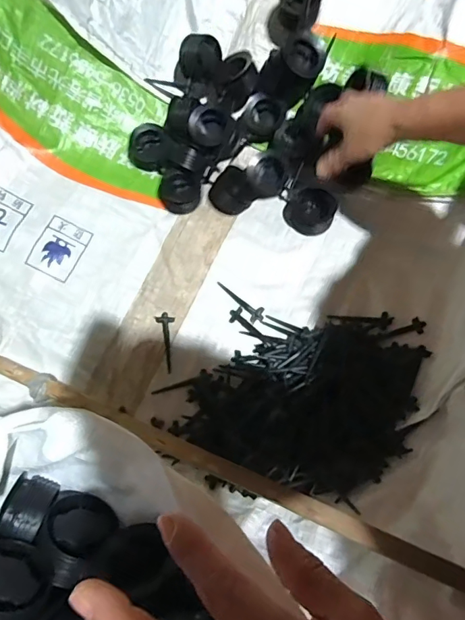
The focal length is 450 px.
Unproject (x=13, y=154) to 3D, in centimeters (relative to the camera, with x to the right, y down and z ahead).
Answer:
(-30.8, -21.9, 62.7)

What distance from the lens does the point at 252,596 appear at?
0.180 meters

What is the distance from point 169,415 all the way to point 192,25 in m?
0.544

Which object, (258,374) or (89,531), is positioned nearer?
(89,531)

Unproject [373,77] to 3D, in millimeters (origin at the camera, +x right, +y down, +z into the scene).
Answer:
(174, -287, 565)

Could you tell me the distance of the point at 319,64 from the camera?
0.599 m

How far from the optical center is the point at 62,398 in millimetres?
504

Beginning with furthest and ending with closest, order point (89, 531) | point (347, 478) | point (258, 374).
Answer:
point (258, 374) → point (347, 478) → point (89, 531)

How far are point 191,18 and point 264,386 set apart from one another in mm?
526

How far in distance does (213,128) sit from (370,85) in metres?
0.210

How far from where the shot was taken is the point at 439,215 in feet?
1.978

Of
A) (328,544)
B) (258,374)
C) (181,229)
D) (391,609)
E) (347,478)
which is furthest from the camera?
(181,229)

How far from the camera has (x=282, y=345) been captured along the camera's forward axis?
1.899 ft

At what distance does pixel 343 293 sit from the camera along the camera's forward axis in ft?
1.972

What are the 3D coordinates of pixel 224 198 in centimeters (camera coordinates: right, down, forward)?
(-1.2, -15.7, 63.5)

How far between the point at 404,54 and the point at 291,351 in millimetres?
418

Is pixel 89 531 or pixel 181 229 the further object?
pixel 181 229

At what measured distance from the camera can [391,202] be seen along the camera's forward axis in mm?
621

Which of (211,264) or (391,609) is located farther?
(211,264)

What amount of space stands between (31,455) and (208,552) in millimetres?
209

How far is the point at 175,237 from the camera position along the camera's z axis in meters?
0.631

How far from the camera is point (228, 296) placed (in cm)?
60.7

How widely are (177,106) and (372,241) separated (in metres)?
0.332
